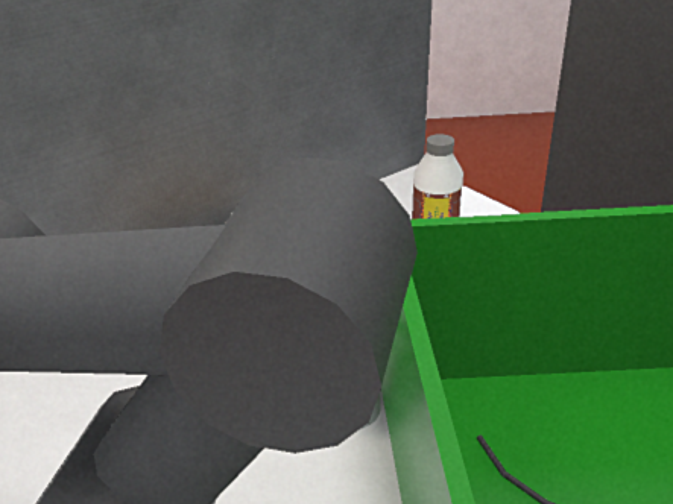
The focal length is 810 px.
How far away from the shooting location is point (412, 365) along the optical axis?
0.55 m

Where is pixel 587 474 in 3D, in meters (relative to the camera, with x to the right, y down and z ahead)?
(0.202, 0.180, 0.666)

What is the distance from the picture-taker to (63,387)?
2.504 ft

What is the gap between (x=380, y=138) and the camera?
109.4 centimetres

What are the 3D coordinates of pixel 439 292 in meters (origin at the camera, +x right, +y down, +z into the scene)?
(0.089, 0.035, 0.713)

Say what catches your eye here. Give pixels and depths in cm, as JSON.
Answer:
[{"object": "bottle", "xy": [438, 181], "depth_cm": 91.2}]

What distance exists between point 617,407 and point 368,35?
20.85 inches

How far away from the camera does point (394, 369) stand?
650 mm

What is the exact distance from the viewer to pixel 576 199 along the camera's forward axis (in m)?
1.38

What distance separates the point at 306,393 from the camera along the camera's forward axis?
313 millimetres

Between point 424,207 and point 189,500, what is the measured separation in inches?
23.27

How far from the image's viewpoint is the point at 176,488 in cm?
38.6

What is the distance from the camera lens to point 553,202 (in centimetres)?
141.7

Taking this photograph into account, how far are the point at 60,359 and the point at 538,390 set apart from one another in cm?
50.1
